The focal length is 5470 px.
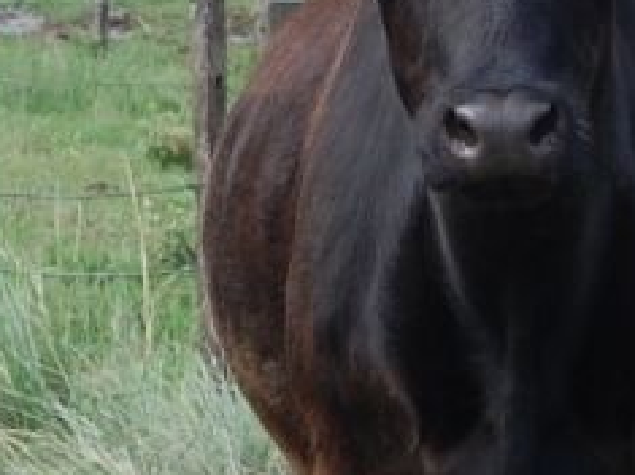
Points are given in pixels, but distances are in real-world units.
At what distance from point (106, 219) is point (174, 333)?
4.28m

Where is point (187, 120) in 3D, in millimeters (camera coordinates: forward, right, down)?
(22454, -532, -482)

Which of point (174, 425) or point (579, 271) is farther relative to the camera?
point (174, 425)

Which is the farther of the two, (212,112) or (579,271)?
(212,112)

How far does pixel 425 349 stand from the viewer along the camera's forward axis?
8218 mm

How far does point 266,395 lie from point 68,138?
1278 cm

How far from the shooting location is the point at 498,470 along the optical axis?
8.09 meters

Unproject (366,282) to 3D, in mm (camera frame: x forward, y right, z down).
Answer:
(8408, 75, 68)

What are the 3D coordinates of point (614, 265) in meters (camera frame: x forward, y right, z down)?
(8.17, 0.44, 0.04)

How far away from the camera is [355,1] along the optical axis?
370 inches

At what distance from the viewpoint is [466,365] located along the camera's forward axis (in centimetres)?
821

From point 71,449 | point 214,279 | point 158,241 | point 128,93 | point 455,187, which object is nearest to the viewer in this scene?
point 455,187

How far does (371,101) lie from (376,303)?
442mm

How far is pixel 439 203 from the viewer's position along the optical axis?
316 inches

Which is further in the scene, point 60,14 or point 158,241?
point 60,14

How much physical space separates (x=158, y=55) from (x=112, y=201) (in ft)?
20.3

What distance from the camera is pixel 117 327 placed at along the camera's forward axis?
14186mm

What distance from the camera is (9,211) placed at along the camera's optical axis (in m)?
19.6

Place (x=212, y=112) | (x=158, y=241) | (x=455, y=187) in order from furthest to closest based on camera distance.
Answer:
1. (x=158, y=241)
2. (x=212, y=112)
3. (x=455, y=187)

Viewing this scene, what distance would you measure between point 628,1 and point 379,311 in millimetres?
642

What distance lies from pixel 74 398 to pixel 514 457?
17.1 feet

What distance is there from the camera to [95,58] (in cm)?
2592

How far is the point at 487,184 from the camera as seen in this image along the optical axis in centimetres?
734
